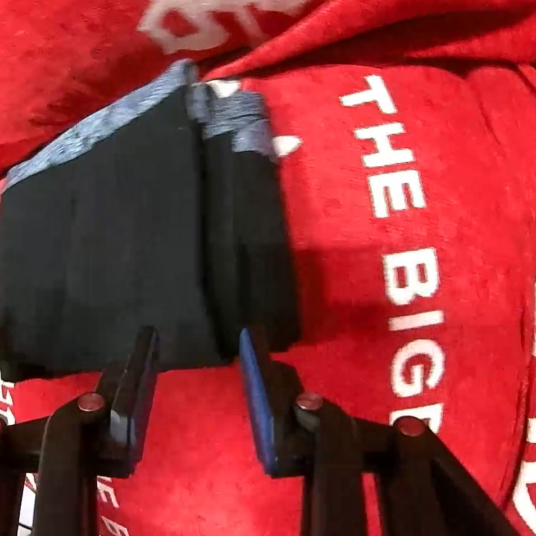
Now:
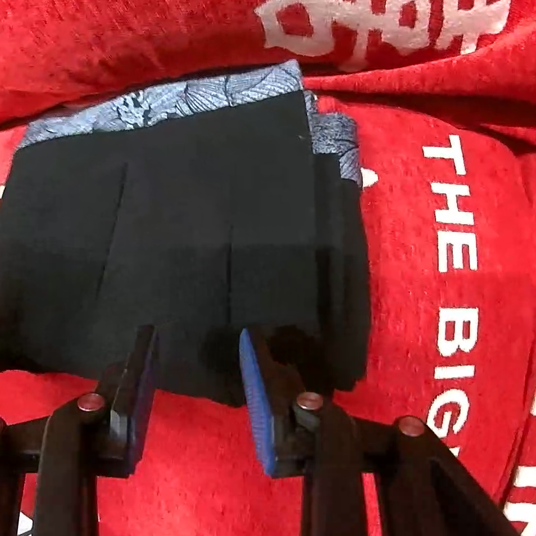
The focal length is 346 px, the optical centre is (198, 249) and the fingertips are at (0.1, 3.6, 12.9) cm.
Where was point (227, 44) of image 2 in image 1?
[135, 62]
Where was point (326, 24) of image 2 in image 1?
[205, 16]
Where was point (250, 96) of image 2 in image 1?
[148, 104]
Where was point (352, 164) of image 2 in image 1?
[253, 136]
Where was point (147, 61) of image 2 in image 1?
[84, 95]
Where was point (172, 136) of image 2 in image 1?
[100, 157]
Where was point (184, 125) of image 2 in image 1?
[107, 144]
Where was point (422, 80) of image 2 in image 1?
[313, 32]
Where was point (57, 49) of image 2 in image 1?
[11, 105]
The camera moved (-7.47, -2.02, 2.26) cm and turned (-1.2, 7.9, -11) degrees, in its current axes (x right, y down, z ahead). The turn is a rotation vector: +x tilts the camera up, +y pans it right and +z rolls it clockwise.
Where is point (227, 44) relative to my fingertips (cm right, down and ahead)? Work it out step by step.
Same point in image 1: (135, 62)
Lens distortion: too large to triangulate
Depth ≈ 21.5 cm
Right of the camera ≈ 2.1 cm
Down from the camera ≈ -14.6 cm
Offset = (right, down, depth) - fingertips = (2.1, -14.6, 21.5) - (0.1, 3.6, 12.9) = (2.0, -18.2, 8.6) cm
Is that point where the fingertips would close? no
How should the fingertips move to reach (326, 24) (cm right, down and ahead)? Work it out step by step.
Same point in image 1: (205, 16)
Lens distortion: too large to triangulate
Depth ≈ 17.7 cm
Right of the camera ≈ 8.2 cm
Down from the camera ≈ -14.5 cm
Offset = (right, down, depth) - fingertips = (8.2, -14.5, 17.7) - (0.1, 3.6, 12.9) = (8.1, -18.1, 4.8) cm
Is that point where the fingertips would close? no
